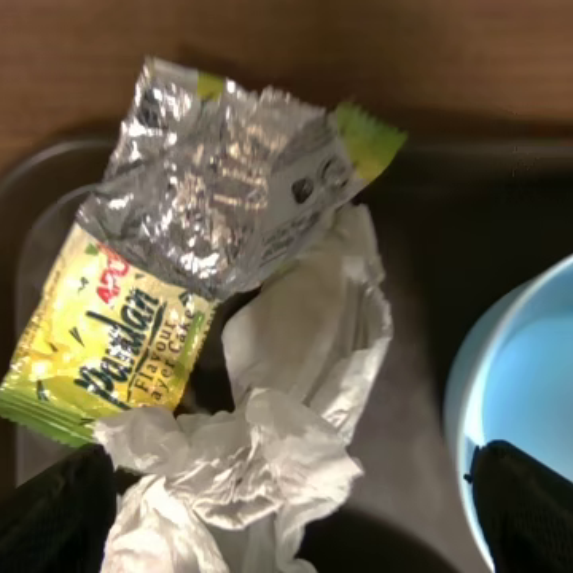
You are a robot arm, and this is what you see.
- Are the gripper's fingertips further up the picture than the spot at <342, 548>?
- yes
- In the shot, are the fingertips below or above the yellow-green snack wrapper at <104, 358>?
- below
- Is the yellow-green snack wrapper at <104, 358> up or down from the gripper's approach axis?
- down
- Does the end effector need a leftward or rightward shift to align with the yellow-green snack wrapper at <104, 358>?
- left
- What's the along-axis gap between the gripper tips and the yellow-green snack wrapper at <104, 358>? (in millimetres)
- 76 mm
